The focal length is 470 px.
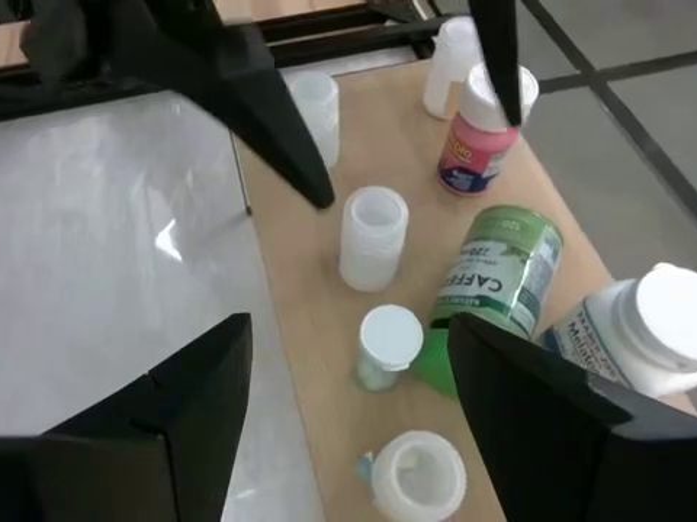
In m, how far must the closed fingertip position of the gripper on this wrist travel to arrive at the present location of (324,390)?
0.145

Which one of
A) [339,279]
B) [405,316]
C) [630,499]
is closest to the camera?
[630,499]

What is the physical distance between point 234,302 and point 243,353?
1.133 feet

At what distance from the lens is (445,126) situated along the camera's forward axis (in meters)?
0.342

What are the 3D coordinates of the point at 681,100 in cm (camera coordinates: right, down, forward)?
(121.7, -58.8, 179.8)

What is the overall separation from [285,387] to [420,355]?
0.640ft

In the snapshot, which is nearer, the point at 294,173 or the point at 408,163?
the point at 294,173

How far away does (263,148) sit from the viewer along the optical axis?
0.153 metres

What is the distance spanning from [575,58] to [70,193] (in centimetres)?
198.4

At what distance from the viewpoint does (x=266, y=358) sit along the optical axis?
401 mm

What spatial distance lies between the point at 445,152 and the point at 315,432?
18.3 centimetres

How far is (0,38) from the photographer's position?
589 mm

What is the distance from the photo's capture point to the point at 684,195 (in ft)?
5.199

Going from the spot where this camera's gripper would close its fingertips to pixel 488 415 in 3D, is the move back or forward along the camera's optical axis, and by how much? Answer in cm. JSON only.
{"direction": "back", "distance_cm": 2.0}

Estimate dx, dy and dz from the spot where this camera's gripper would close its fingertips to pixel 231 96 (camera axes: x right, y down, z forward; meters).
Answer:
(-0.040, -0.069, 0.035)

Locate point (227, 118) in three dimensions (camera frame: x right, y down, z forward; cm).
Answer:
(-3.9, -4.6, 14.9)

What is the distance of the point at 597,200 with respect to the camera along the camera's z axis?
1558 mm

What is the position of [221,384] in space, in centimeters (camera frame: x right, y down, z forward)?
(-2.1, 2.1, 7.8)

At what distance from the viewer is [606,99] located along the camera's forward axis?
1.792 m

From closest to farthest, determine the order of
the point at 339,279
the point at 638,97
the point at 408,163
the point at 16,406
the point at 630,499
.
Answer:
the point at 630,499 < the point at 339,279 < the point at 408,163 < the point at 16,406 < the point at 638,97

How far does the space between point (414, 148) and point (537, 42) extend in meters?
1.939

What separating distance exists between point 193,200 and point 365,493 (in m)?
0.350

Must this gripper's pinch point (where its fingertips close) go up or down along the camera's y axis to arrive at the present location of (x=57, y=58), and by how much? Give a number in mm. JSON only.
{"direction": "up", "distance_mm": 81}

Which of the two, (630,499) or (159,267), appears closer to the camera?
(630,499)

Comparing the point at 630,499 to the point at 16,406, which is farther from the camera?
the point at 16,406

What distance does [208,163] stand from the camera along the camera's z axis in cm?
50.3

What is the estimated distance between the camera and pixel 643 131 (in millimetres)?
1718
